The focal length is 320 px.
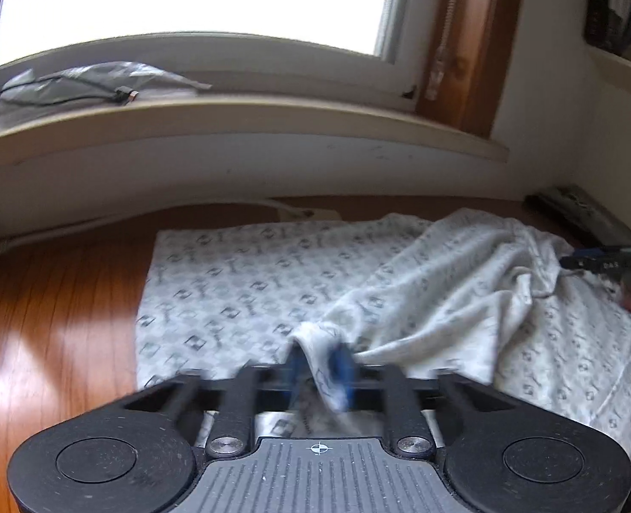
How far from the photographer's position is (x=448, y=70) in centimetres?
40.8

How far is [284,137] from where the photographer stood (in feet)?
1.05

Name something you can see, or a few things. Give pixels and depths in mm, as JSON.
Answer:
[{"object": "patterned white garment", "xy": [270, 288], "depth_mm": 218}, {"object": "windowsill", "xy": [245, 115], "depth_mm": 257}]

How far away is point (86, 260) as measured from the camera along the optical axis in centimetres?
21.5

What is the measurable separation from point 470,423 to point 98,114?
29.0 centimetres

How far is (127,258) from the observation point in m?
0.23

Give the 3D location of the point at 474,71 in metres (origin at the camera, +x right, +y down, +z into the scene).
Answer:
(0.231, -0.276, 0.371)

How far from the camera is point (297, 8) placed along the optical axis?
0.34 meters

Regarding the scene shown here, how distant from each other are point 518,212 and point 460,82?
0.29 meters

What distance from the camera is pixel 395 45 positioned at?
41.5 cm

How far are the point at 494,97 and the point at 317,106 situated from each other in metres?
0.31

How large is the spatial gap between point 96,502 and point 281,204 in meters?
0.30

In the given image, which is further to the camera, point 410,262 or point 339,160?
point 339,160

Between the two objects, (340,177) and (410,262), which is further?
(340,177)

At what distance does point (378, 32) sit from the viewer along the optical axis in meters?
0.41

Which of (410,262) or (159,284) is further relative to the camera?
(410,262)

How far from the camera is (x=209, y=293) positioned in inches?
8.08

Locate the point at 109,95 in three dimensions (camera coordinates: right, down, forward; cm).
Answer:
(-18.6, -14.8, 21.8)
